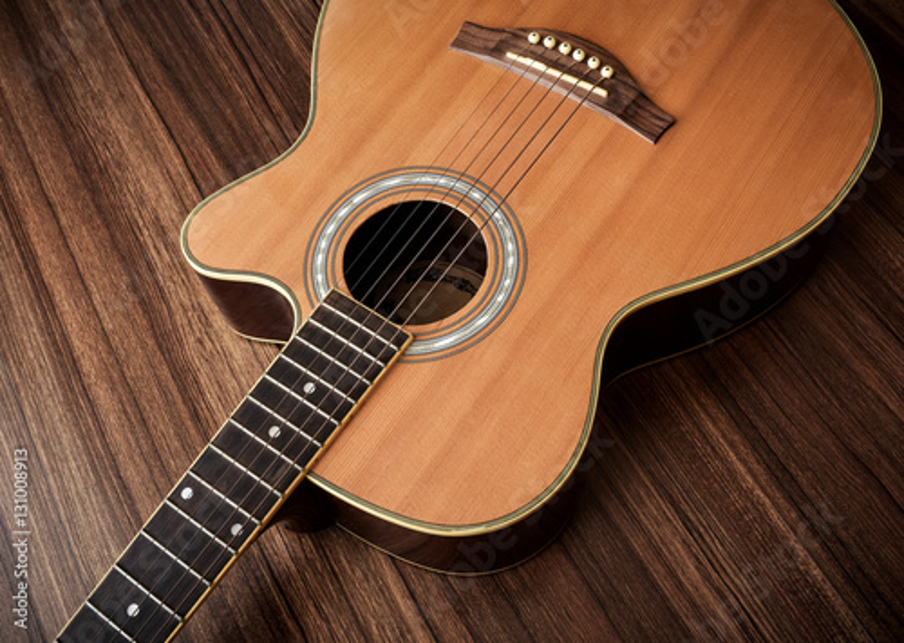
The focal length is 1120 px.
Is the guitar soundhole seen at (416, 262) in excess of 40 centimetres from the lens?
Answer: Yes
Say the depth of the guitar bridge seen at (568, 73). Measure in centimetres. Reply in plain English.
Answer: By my estimate, the guitar bridge seen at (568, 73) is 76.8 centimetres from the camera.
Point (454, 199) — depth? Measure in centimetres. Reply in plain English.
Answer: The camera is separated from point (454, 199) by 73.5 centimetres.
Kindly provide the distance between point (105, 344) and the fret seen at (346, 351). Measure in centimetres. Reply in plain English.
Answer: From point (105, 344) to the fret seen at (346, 351) it is 24.2 centimetres.
